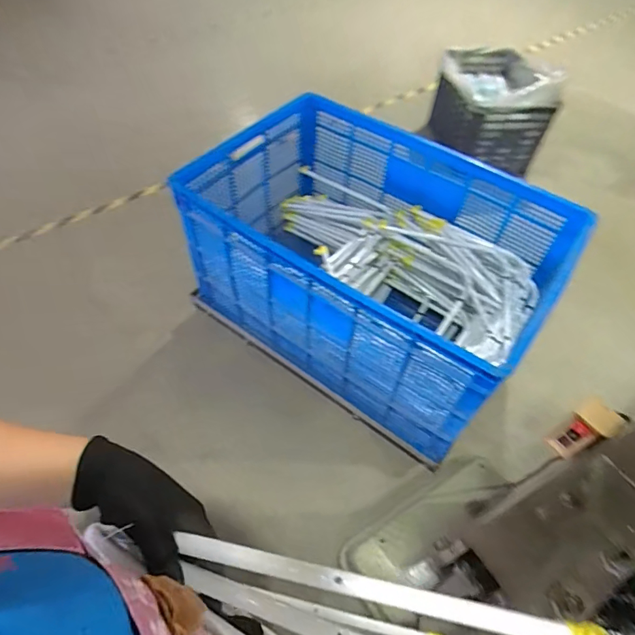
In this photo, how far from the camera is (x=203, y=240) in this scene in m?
1.447

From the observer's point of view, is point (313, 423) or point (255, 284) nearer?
point (255, 284)

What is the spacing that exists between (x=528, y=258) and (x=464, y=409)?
582 mm

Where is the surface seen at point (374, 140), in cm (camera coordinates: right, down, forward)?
(19.3, -60.2, 151.5)

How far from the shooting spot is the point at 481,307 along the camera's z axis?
1.422 m

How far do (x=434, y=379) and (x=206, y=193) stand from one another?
869 mm

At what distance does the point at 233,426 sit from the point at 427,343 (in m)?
0.846

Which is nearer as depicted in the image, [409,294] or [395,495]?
[395,495]

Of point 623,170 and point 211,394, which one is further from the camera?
point 623,170

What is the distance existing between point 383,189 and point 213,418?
1.040 m

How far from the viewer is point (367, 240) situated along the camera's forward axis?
1556mm

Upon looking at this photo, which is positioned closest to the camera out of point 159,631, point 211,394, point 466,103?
point 159,631

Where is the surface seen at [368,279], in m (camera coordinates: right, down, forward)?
(0.180, -0.134, 1.562)

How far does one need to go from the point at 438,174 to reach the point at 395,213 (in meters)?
0.213

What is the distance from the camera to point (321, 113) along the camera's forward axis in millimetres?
1507

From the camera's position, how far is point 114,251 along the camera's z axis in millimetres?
1933

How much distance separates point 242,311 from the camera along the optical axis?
5.148 ft

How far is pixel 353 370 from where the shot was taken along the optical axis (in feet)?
4.445

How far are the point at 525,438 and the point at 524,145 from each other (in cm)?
131.0

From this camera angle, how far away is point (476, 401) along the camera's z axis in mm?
1084

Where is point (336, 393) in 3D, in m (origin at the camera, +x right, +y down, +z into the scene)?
(0.066, 0.260, 1.520)

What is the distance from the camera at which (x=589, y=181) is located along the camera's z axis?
2.352 metres

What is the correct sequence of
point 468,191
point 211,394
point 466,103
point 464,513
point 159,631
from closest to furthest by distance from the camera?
point 159,631 → point 464,513 → point 468,191 → point 211,394 → point 466,103
